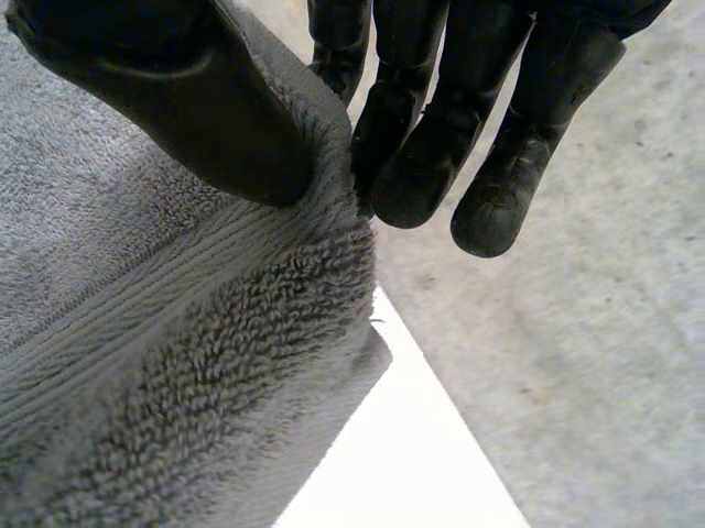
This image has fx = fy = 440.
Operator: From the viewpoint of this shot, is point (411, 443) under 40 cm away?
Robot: no
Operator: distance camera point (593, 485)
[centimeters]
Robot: 55.9 cm
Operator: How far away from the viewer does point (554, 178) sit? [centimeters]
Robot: 54.9 cm
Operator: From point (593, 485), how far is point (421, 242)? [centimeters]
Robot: 39.5 cm
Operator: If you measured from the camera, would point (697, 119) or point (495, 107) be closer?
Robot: point (697, 119)
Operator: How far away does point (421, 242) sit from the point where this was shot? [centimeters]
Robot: 65.8 cm
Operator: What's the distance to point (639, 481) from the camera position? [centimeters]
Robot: 53.0 cm
